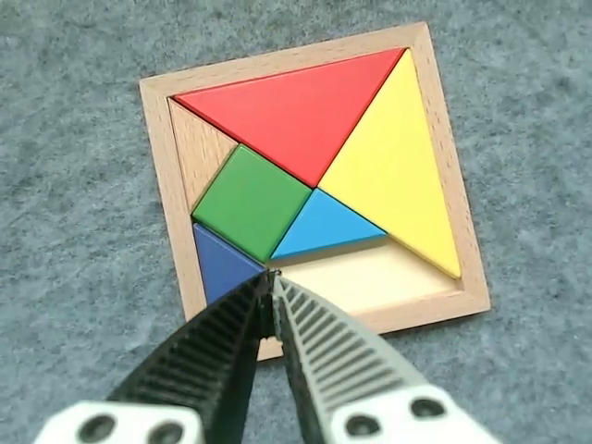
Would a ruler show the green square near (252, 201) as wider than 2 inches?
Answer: nope
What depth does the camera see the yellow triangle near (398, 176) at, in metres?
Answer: About 0.168 metres from the camera.
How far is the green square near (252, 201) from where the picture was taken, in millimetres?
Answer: The camera is 168 millimetres from the green square near (252, 201).
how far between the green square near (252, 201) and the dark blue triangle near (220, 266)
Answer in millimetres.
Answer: My estimate is 29 millimetres.
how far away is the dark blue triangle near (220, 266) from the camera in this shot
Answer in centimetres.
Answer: Its depth is about 16.7 centimetres.
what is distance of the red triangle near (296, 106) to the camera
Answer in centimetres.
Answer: It's roughly 17.0 centimetres from the lens.
